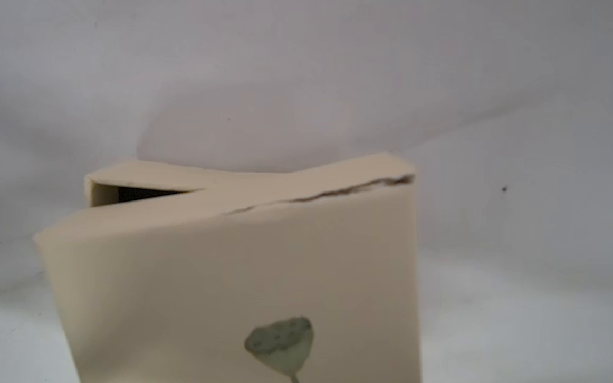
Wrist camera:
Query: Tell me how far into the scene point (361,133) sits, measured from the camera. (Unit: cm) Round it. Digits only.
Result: 13
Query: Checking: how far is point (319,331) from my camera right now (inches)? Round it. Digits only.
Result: 3
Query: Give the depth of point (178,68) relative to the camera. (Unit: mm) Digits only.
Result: 125
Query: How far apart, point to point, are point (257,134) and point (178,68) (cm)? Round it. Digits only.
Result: 4
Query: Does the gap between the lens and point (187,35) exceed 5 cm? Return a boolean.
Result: true
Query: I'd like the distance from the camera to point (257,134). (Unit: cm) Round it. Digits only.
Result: 13
